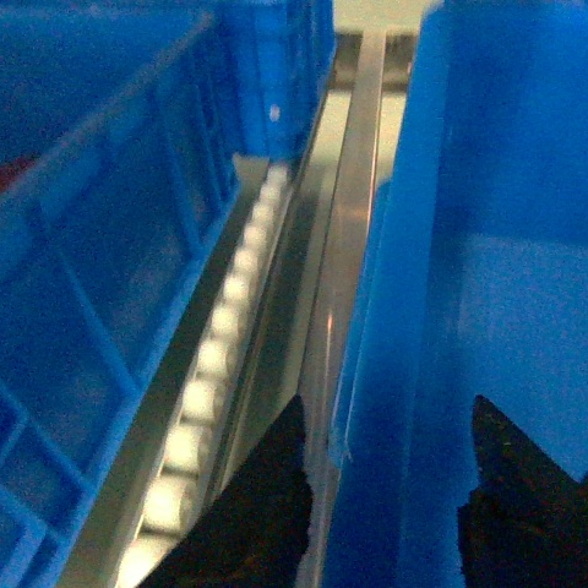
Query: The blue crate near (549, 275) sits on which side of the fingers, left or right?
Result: right
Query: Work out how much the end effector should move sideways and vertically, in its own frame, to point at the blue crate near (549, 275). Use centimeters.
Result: right: 13.4, down: 8.8
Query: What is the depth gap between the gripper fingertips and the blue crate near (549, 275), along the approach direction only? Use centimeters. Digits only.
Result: 23.3
